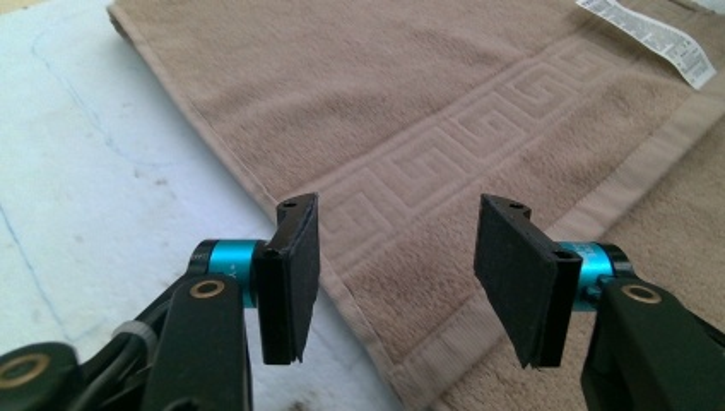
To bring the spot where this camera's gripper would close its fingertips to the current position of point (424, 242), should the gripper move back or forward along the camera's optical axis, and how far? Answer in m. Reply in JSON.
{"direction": "forward", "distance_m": 0.047}

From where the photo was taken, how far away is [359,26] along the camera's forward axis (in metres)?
0.250

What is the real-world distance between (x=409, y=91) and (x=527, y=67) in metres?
0.083

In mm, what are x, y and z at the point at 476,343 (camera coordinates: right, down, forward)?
(43, 52, 140)

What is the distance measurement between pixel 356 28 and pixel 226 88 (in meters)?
0.097

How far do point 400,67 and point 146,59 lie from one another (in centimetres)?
15.3

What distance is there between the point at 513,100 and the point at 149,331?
0.699 feet

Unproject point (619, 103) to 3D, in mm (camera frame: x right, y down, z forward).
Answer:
(153, -61, 220)

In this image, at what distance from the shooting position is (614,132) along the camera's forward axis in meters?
0.206

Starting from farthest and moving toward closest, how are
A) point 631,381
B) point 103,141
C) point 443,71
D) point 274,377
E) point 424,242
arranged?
1. point 443,71
2. point 103,141
3. point 424,242
4. point 274,377
5. point 631,381

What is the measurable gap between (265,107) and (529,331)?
6.78 inches

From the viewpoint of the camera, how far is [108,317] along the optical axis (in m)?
0.142

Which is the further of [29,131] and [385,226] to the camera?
[29,131]

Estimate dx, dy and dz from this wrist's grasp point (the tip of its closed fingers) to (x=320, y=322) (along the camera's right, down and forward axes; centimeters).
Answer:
(-2.6, 3.8, 3.0)

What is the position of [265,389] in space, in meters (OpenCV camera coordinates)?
(-0.034, 0.064, 0.130)

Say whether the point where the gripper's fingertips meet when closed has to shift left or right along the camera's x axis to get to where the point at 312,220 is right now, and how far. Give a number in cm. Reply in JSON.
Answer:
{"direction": "left", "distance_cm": 2.2}

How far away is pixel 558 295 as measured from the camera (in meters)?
0.071

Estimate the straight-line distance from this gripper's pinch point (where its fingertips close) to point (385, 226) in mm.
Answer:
51

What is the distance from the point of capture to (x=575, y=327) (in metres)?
0.135

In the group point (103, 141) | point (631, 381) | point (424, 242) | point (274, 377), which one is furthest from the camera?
point (103, 141)

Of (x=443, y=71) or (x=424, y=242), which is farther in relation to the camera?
(x=443, y=71)

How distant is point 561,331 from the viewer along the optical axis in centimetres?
7.3

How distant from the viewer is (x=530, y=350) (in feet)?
0.249

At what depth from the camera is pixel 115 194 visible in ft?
0.573

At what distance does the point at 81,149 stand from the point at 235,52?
0.100m

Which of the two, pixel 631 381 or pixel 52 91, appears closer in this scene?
pixel 631 381

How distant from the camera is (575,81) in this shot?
0.752 feet
